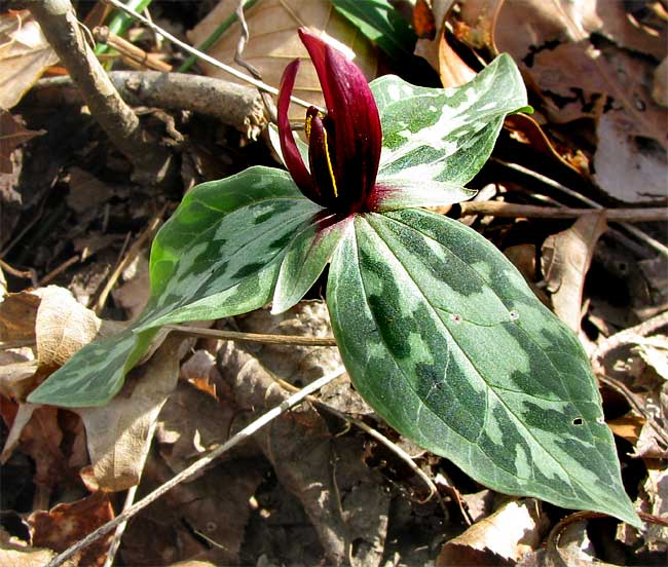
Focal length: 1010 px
The length of the maroon petal at (x=348, y=118) is about 4.1 cm.
Of the two, the decaying leaf at (x=310, y=468) and the green mottled leaf at (x=472, y=360), the one nearest the camera is the green mottled leaf.
The real width of the maroon petal at (x=348, y=118) is roughly 1.2 cm.
